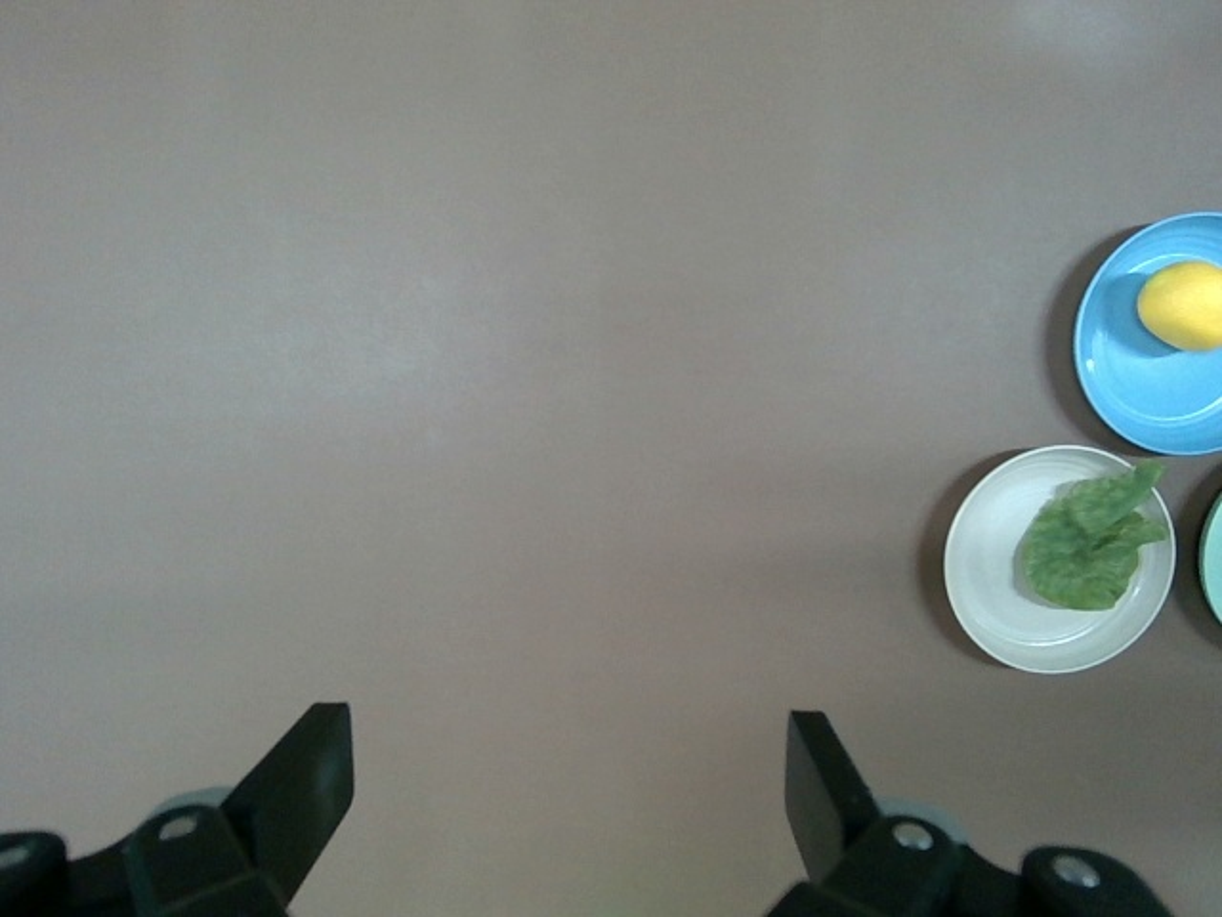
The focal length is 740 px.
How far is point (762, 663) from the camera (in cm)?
65.7
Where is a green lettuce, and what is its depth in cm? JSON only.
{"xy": [1079, 545], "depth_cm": 63.4}
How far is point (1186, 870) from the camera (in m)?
0.681
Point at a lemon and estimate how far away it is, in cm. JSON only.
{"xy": [1180, 295], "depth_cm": 57.1}
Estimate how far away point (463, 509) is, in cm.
64.1
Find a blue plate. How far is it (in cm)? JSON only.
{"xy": [1156, 392], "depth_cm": 63.0}
